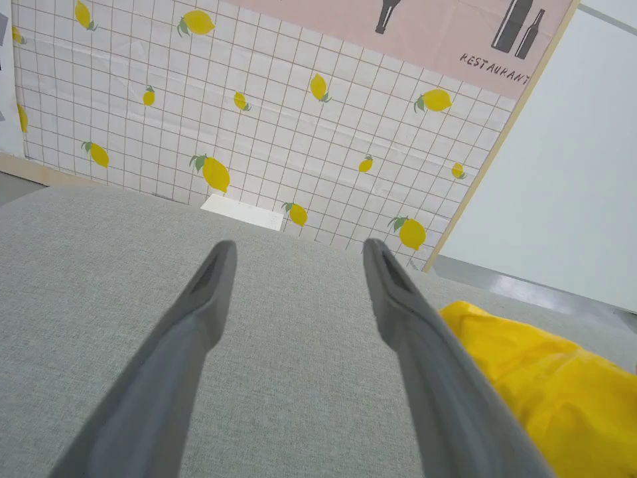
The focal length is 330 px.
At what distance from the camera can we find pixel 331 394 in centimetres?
23.1

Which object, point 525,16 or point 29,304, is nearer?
point 29,304

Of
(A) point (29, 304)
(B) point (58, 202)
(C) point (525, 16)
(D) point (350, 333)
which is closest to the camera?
(A) point (29, 304)

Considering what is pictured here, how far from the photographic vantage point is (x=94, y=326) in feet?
0.698

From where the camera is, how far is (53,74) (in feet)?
2.429

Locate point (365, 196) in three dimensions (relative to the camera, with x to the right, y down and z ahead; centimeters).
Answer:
(13.0, -11.9, 91.6)

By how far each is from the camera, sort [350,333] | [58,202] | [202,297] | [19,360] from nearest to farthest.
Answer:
[202,297] → [19,360] → [350,333] → [58,202]

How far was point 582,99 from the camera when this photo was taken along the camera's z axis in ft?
3.137

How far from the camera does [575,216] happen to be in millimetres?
1145

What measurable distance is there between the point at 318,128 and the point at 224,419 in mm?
746

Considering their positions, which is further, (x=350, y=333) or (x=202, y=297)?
(x=350, y=333)

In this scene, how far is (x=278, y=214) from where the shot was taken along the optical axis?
3.088 feet

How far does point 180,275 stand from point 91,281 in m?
0.070

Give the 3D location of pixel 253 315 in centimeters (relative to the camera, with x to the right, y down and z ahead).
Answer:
(-5.4, 6.4, 26.8)

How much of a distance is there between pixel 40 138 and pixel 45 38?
0.899 feet

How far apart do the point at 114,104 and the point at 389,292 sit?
3.159ft

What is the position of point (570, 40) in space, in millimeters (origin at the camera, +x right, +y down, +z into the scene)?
(674, -532, 876)

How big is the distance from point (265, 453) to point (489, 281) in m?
1.285

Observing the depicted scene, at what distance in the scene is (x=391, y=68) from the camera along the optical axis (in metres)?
0.758

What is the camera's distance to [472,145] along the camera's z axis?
0.848 m

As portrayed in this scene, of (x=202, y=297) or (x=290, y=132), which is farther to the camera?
(x=290, y=132)

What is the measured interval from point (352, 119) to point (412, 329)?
2.645 feet

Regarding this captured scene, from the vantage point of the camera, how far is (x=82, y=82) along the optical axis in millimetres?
755
